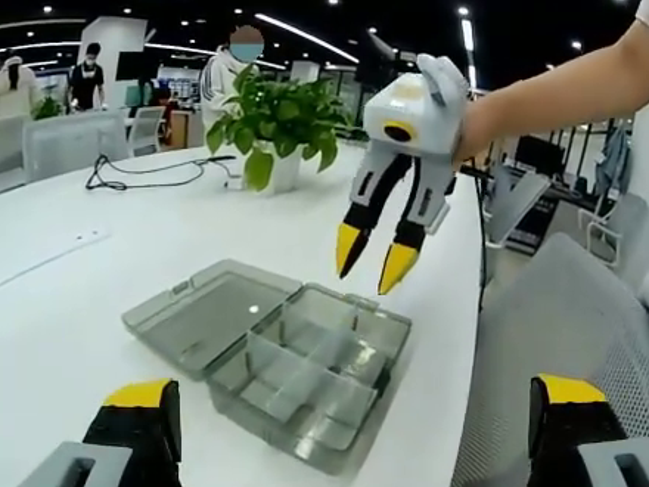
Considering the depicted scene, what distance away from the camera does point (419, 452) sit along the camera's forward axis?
192 mm

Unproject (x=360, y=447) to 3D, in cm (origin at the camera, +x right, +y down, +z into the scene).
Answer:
(2.4, 15.3, 19.6)

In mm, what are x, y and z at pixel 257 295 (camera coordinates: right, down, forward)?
(-72, 55, 322)

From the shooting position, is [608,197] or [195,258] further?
[608,197]

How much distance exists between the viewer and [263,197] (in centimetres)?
71.0

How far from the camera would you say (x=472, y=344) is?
31.8 cm

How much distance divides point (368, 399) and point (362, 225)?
5.74 inches

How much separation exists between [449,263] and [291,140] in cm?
43.3

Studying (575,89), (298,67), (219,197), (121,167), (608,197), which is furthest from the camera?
(298,67)

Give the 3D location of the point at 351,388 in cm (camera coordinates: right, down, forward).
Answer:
(1.8, 10.3, 20.3)

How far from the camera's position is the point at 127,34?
11.724 feet

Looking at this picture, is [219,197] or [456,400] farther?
[219,197]

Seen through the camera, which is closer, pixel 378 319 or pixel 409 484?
pixel 409 484

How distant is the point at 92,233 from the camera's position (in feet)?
1.42

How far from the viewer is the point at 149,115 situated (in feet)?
7.69

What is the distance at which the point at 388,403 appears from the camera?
0.24 m

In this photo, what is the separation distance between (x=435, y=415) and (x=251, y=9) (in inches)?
222.60

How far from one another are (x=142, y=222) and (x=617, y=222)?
2.78 metres

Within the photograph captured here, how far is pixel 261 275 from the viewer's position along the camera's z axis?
34.8 cm

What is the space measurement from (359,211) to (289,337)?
0.455ft

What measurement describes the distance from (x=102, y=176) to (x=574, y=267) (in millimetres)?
1068

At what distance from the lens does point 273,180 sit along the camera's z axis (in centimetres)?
71.2

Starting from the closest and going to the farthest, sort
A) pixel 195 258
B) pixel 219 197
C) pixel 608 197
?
pixel 195 258, pixel 219 197, pixel 608 197
